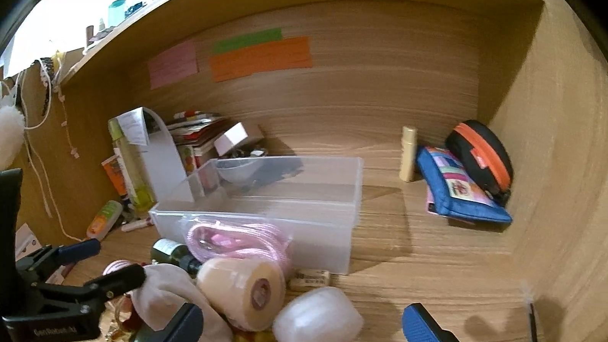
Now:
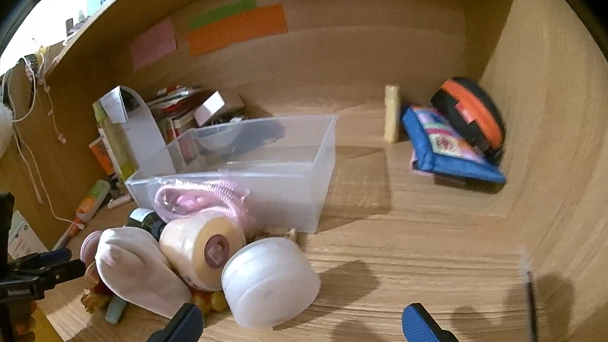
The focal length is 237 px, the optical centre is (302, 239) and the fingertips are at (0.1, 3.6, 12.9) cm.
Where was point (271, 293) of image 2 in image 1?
[323, 336]
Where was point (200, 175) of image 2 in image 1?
[238, 216]
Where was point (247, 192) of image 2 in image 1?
[290, 238]
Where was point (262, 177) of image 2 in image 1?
[303, 224]
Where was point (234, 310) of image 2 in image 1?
out of view
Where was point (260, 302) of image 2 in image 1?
out of view
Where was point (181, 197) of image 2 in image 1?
[217, 235]
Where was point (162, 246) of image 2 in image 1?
[202, 285]
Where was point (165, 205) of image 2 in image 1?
[200, 243]
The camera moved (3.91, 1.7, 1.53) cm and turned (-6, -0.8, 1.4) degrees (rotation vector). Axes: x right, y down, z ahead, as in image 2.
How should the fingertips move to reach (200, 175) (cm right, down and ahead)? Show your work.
Match in image 1: (238, 216)
Lens distortion: too large to triangulate
Estimated depth ≈ 21.2 cm
Right of the camera ≈ -10.1 cm
Down from the camera ≈ -6.3 cm
Offset = (right, down, depth) - fingertips = (-10.1, -6.3, 21.2) - (0.1, 3.6, 12.9) = (-10.2, -9.9, 8.3) cm
Would closing now pinch that exact spot? no
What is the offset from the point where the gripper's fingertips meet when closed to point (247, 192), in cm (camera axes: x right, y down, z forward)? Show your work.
Match in image 1: (290, 238)
Lens distortion: small
Corrected for the turn = (290, 238) rotated by (6, 0.8, -1.4) degrees = (293, 213)
Disparity in x = 293 - 247 = 46 px
Pixels from centre = 293 - 302 = -9 px
Depth = (focal length · move right - pixels from centre · move ahead) / disparity = (237 · 3.91 - (-9) · 1.53) / 46 = (926.67 - (-13.77)) / 46 = 940.44 / 46 = 20.4 cm
Right of the camera ≈ -4.9 cm
Down from the camera ≈ -4.2 cm
Offset = (right, down, depth) - fingertips = (-4.9, -4.2, 20.4) - (0.1, 3.6, 12.9) = (-5.0, -7.8, 7.5) cm
Would closing now pinch that exact spot? no
